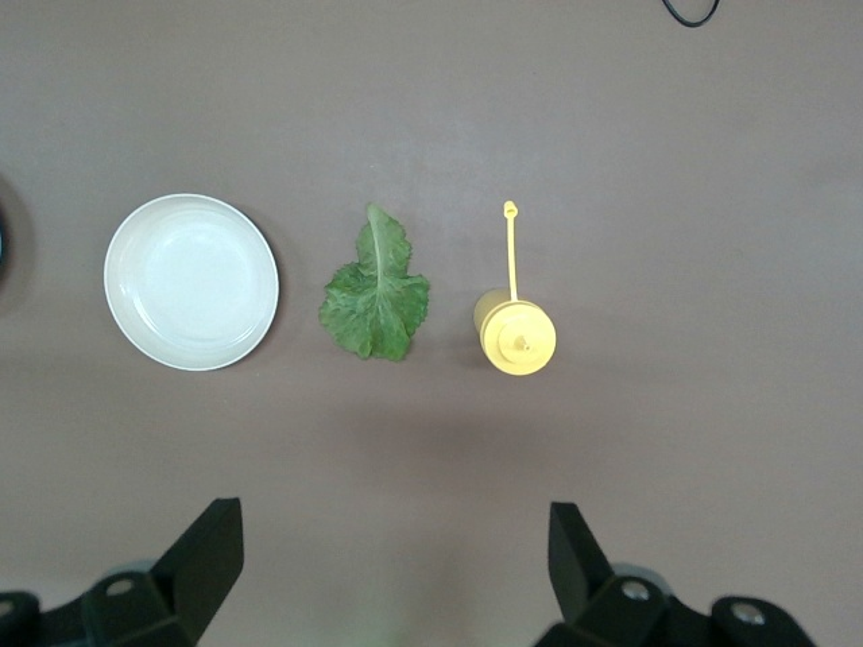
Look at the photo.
The lateral offset of the leaf from the gripper fingertips is 5.6 cm to the left.
In the eye-in-hand camera, the up/down gap between the gripper's aim and the yellow squeeze bottle is 2.1 cm up.
To bring the jaws onto the leaf vertically in the wrist view, the gripper should travel 2.6 cm up.
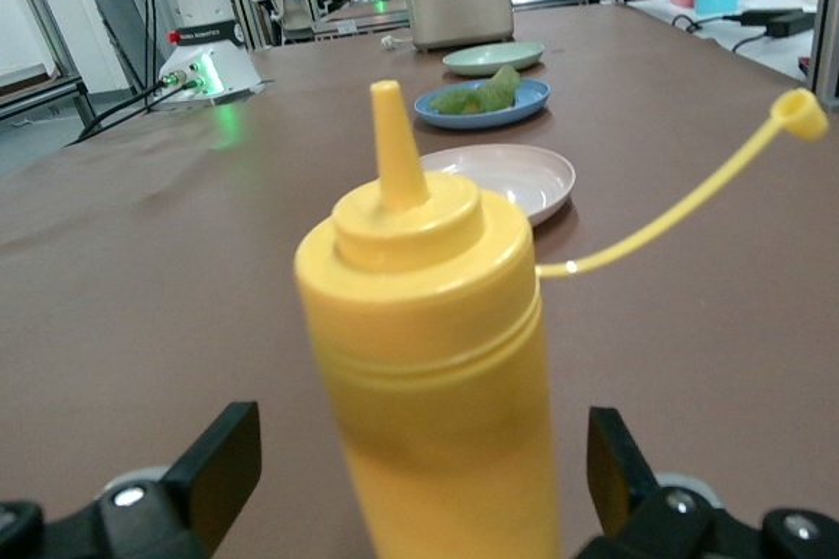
The lateral offset of the plate seen at (535,176) from the gripper fingertips is 8.4 cm to the right.
In the eye-in-hand camera, the up/down gap between the gripper's aim and the plate seen at (535,176) is 5.1 cm up.
To bring the jaws onto the bottle seen at (419,285) vertically in the wrist view, the gripper should travel 4.9 cm up.
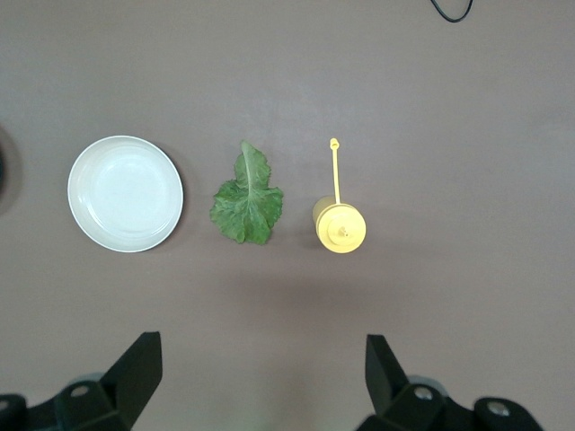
The lateral offset of the leaf from the gripper fingertips is 5.9 cm to the left.
In the eye-in-hand camera, the up/down gap between the gripper's aim and the leaf is 2.0 cm up.
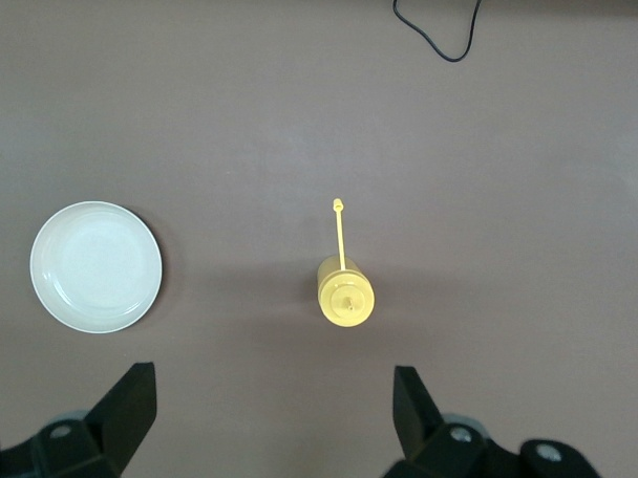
The lateral offset of the yellow squeeze bottle from the gripper fingertips is 5.9 cm to the right.
